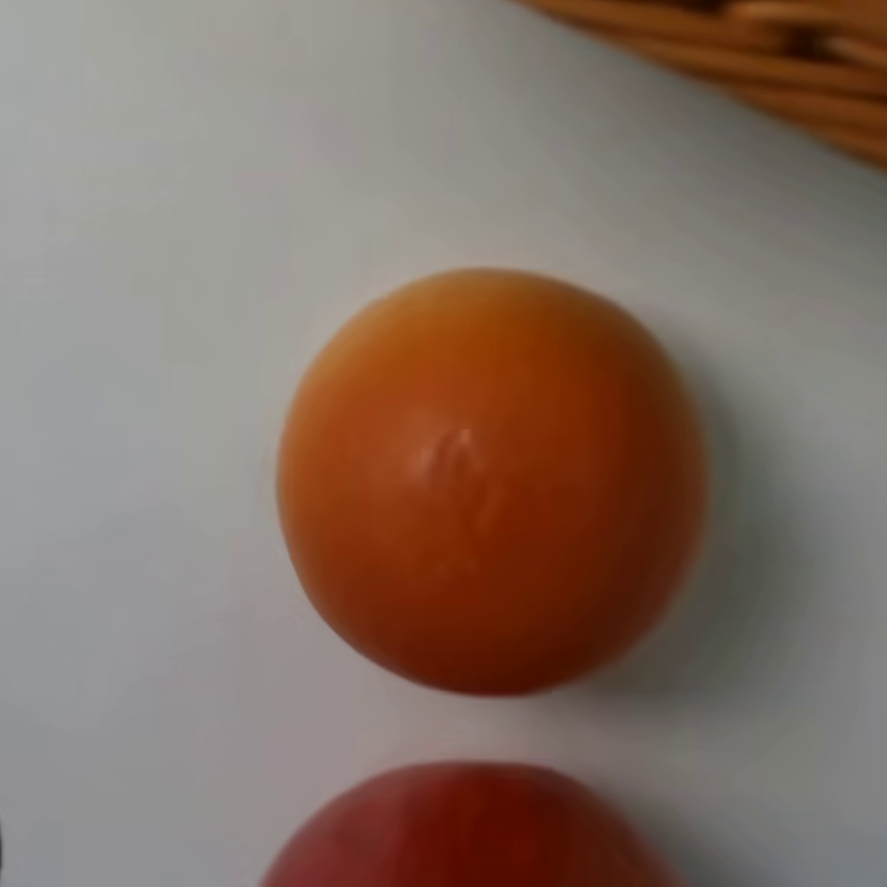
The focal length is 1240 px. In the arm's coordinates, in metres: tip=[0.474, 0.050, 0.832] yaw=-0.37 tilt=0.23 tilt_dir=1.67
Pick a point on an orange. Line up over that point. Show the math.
Orange: at (491, 477)
Spot straight below the gripper: (470, 542)
Gap right in the image ≈ 0.003 m
Gap up in the image ≈ 0.009 m
Image right, in the arm's axes = (cos(yaw), sin(yaw)) = (cos(-0.37), sin(-0.37)) = (0.932, -0.362)
Image up, in the arm's axes = (-sin(yaw), cos(yaw)) = (0.362, 0.932)
Move = gap right × image right + gap up × image up = 0.003 × (0.932, -0.362) + 0.009 × (0.362, 0.932) = (0.006, 0.007) m
New position = tip + move = (0.474, 0.050) + (0.006, 0.007) = (0.480, 0.057) m
Distance to move = √(0.006² + 0.007²) = 0.009 m
Lined up before moving (within 0.02 m)? 0.009 < 0.02, so yes
